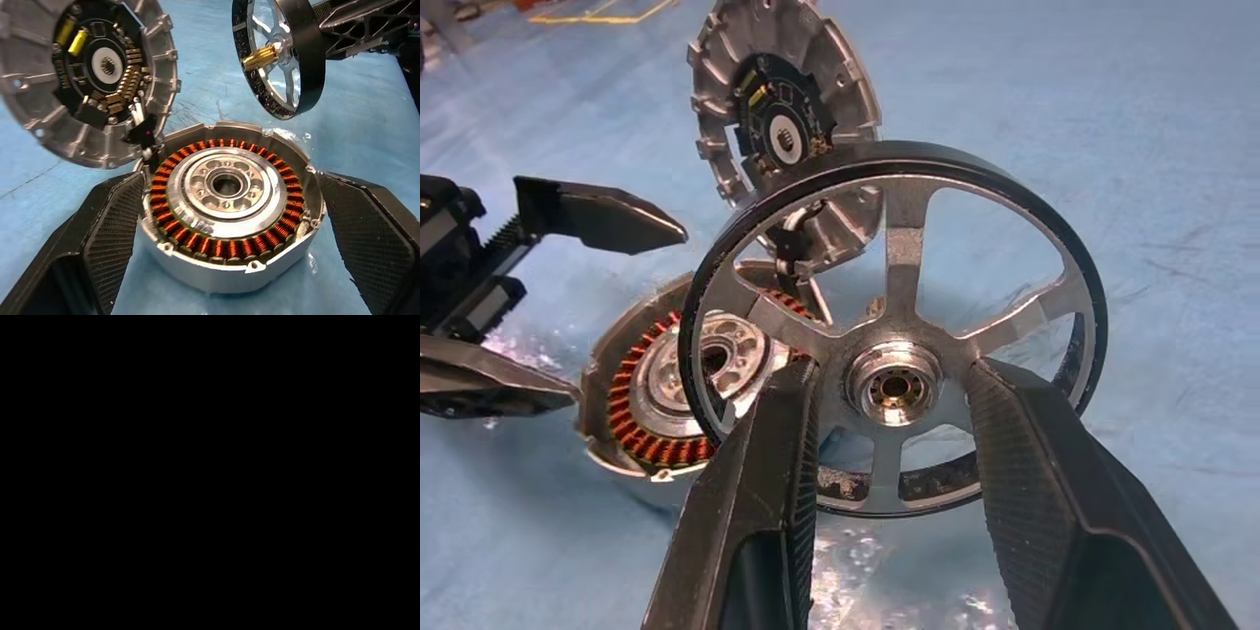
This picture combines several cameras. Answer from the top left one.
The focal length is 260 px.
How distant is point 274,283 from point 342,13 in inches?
5.06

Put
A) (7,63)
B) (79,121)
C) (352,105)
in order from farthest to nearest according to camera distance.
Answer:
(352,105) > (79,121) > (7,63)

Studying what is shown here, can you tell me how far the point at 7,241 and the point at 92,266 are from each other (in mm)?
103

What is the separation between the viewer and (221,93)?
0.24 m

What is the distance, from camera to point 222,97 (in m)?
0.24

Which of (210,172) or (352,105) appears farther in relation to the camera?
(352,105)

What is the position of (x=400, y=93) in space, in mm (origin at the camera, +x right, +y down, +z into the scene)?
(194, -67, 263)

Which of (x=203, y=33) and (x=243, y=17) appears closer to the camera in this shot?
(x=243, y=17)

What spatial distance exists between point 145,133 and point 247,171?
2.15 inches

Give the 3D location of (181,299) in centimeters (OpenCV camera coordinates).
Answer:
(-1.3, 6.2, 11.4)

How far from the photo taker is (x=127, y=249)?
0.279ft

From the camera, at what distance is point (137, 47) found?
124mm

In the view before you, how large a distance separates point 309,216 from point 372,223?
48 millimetres

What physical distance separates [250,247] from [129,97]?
87mm

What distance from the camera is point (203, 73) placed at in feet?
0.90

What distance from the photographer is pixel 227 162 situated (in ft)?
0.46

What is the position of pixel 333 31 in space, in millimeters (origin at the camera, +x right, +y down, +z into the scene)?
(57, -59, 119)

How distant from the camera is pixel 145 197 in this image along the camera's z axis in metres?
0.12

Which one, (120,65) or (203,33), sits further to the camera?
(203,33)

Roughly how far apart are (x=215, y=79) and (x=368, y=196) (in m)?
0.22

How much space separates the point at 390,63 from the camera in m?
0.32

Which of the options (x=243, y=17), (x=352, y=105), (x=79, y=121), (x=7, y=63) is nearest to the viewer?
(x=7, y=63)

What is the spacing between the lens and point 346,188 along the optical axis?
83mm
